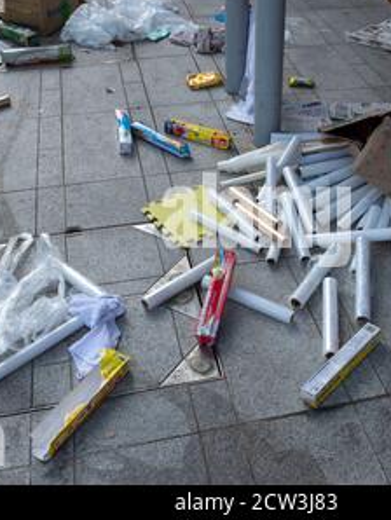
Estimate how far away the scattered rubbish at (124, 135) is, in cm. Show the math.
Opposite edges: (122, 109), (127, 155)
Physical size ≈ 33.3 cm
Size in the image = √((127 - 122)² + (155 - 109)²) = 46 px
Focal length ≈ 630 px
Depth = focal length × physical size / size in the image = 630 × 33.3 / 46 = 456.1 cm
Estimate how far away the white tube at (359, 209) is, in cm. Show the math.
Opposite edges: (378, 190), (341, 228)
Physical size ≈ 33.1 cm
Size in the image = √((378 - 341)² + (228 - 190)²) = 53 px
Depth = focal length × physical size / size in the image = 630 × 33.1 / 53 = 393.5 cm
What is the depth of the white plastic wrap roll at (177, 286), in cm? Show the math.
Opposite edges: (142, 303), (214, 262)
Physical size ≈ 43.5 cm
Size in the image = √((214 - 142)² + (303 - 262)²) = 83 px
Depth = focal length × physical size / size in the image = 630 × 43.5 / 83 = 330.2 cm
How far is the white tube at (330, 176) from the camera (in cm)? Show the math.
Opposite edges: (309, 187), (354, 168)
Physical size ≈ 31.6 cm
Size in the image = √((354 - 309)² + (187 - 168)²) = 49 px
Depth = focal length × physical size / size in the image = 630 × 31.6 / 49 = 406.3 cm
